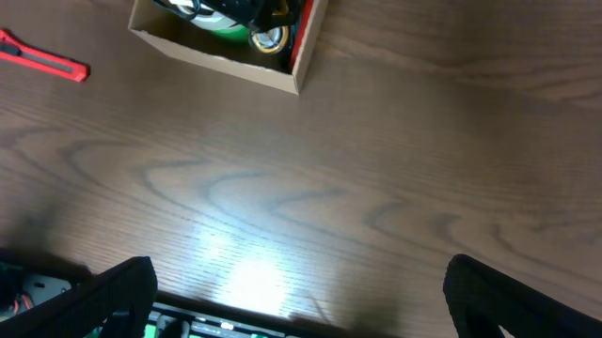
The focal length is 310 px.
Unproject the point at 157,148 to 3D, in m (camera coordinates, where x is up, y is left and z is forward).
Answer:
(0.027, 0.199, 0.431)

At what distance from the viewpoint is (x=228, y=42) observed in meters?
0.42

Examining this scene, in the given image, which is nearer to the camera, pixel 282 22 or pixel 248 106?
pixel 282 22

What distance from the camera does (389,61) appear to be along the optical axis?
16.24 inches

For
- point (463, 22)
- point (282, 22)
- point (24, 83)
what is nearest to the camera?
point (282, 22)

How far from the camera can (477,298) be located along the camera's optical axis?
0.08 metres

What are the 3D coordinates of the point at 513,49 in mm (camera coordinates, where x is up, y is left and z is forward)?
(159, -288, 405)

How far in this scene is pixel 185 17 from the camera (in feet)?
1.10

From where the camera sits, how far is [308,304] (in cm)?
42.9

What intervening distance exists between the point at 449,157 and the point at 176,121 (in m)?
0.38

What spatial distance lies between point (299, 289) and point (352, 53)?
1.103 feet

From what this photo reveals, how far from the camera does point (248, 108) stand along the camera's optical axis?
0.42m

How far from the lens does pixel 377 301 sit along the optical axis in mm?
424

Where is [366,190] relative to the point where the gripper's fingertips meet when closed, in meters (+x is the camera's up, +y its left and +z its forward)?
(0.004, -0.094, 0.325)

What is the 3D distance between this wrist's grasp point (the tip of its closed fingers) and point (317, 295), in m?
0.36

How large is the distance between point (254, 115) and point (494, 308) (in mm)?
382

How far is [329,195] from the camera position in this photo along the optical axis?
42.2 centimetres

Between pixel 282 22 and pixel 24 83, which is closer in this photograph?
pixel 282 22

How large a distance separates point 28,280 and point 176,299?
20.2cm

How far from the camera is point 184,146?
1.407 ft

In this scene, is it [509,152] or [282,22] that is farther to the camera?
[509,152]

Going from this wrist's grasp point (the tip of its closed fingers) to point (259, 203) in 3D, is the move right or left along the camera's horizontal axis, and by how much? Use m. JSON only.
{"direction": "left", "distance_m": 0.054}

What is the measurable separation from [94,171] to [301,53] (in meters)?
0.34

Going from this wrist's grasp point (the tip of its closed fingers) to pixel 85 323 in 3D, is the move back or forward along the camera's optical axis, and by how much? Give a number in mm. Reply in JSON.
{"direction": "back", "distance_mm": 28}

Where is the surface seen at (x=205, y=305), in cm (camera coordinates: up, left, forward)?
(-19.9, 13.3, 43.6)

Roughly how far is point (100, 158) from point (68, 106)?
0.09m

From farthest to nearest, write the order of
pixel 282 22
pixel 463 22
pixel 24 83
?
1. pixel 24 83
2. pixel 463 22
3. pixel 282 22
